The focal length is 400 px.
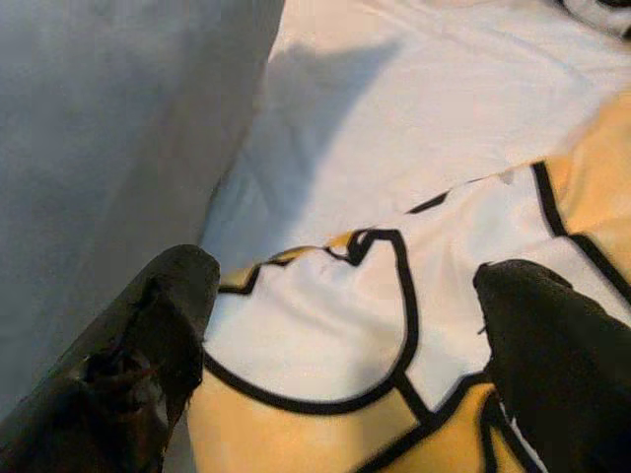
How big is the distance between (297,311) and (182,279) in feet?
0.382

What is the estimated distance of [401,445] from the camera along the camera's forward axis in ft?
0.484

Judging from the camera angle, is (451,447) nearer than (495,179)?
Yes

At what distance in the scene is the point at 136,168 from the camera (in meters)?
0.187

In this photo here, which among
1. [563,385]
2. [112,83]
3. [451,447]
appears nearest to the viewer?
[563,385]

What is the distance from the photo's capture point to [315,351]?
0.181 meters

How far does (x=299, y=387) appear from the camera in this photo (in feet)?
0.566

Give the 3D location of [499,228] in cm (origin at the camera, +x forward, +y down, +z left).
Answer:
(18.8, -0.2, -8.6)

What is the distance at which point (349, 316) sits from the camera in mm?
187

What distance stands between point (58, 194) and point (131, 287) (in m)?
0.110

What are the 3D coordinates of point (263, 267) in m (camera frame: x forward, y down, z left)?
(0.220, 0.019, 0.029)

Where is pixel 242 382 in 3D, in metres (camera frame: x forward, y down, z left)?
(0.179, 0.067, 0.033)

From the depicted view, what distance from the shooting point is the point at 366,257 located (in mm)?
207

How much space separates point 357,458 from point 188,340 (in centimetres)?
10.3

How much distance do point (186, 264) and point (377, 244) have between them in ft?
0.435

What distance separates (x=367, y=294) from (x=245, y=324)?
61mm

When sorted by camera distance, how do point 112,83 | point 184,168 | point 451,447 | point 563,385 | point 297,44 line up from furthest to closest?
point 297,44
point 184,168
point 112,83
point 451,447
point 563,385

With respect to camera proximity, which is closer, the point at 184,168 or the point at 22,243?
the point at 22,243

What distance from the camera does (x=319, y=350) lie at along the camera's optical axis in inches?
7.12

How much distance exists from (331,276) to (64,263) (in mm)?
119

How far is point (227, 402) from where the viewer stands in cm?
17.5

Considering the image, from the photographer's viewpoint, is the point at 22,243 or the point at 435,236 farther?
the point at 435,236

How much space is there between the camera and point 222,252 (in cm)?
24.9
